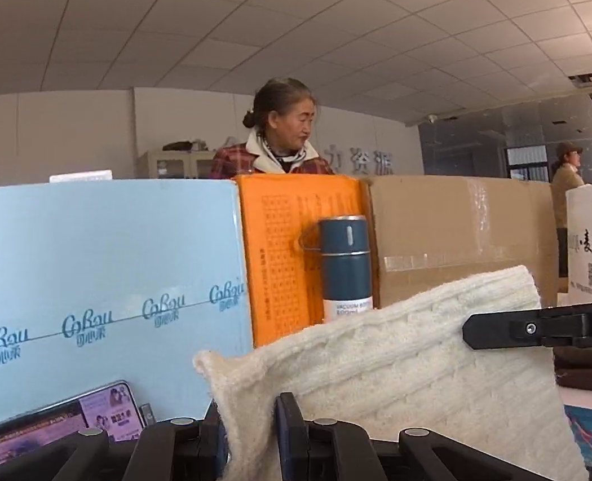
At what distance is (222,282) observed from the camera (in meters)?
0.477

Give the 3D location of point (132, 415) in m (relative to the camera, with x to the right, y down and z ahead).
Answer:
(-0.155, 0.164, 0.352)

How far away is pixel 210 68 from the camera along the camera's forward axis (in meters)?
4.406

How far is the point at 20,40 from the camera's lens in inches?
109.55

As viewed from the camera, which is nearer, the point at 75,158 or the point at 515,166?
the point at 75,158

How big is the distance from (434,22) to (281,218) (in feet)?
11.862

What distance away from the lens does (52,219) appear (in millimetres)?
325

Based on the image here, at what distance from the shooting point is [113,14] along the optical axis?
111.14 inches

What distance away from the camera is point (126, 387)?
1.173 feet

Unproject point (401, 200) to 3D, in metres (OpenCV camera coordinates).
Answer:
(0.157, -0.062, 0.610)

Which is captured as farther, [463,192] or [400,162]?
[400,162]

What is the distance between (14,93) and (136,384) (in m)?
4.121

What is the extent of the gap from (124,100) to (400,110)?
3891mm

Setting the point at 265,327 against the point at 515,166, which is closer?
the point at 265,327

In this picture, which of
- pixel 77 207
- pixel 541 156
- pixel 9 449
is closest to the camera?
pixel 9 449

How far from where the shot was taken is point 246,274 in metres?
0.515

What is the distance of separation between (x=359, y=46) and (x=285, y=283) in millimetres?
4079

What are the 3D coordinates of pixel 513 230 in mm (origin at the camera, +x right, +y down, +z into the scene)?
(389, -29, 679)

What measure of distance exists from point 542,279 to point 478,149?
5.746 meters

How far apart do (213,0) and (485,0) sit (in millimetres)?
2142

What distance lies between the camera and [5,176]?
124.45 inches

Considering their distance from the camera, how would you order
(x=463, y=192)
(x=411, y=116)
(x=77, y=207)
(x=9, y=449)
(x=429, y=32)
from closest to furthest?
(x=9, y=449) → (x=77, y=207) → (x=463, y=192) → (x=429, y=32) → (x=411, y=116)

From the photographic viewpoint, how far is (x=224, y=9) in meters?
3.064
